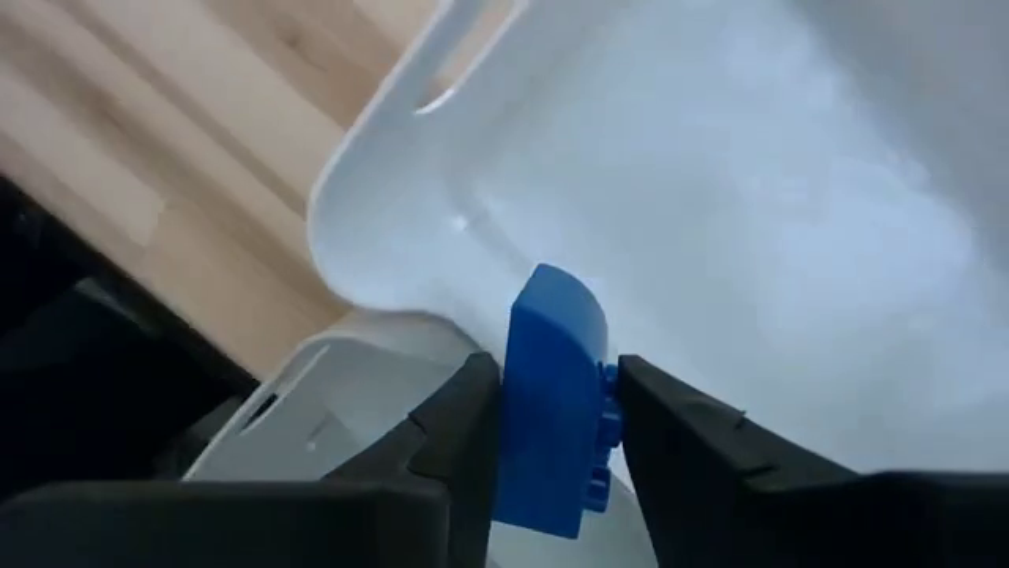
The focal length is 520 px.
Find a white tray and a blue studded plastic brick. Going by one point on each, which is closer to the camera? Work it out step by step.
White tray: pixel (737, 155), depth ≈ 16.1 cm
Blue studded plastic brick: pixel (558, 407), depth ≈ 9.8 cm
Comparison: 9.8 < 16.1
Closer: blue studded plastic brick
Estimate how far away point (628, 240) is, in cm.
18.2
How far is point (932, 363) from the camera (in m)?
0.17
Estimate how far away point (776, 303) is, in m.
0.18
